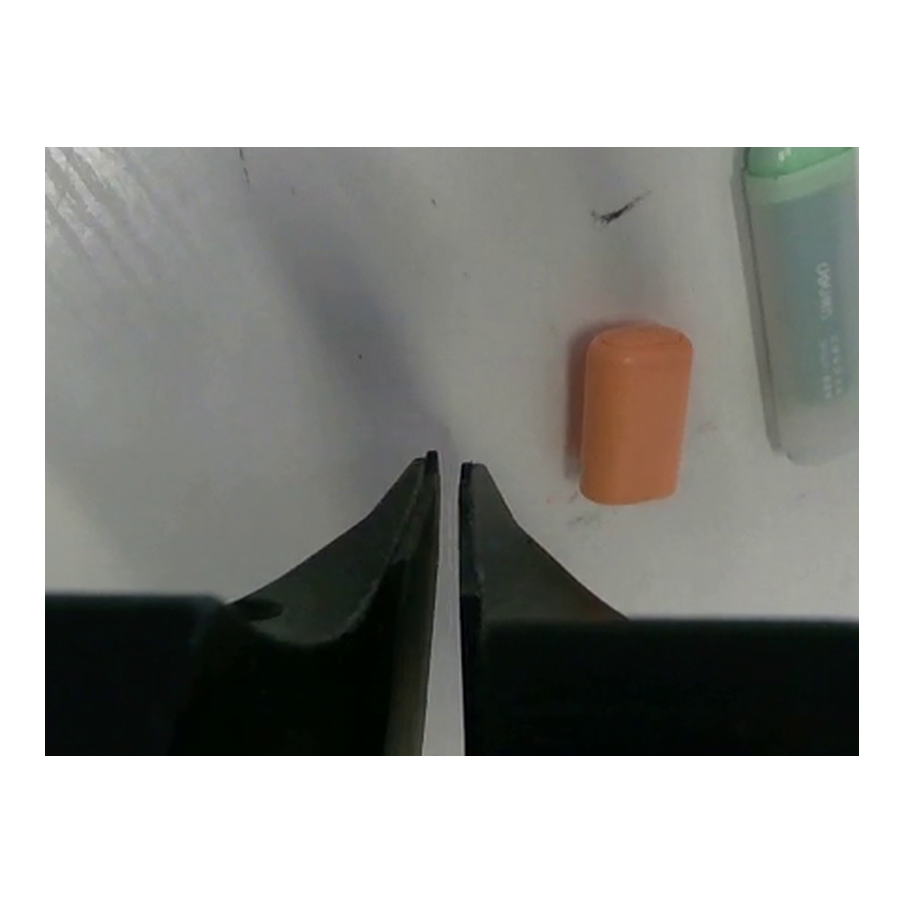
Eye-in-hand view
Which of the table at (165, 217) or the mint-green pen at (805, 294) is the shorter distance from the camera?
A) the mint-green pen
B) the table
B
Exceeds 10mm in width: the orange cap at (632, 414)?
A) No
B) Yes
B
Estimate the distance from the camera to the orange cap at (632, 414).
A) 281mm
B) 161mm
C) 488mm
B
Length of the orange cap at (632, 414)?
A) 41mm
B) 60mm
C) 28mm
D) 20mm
A
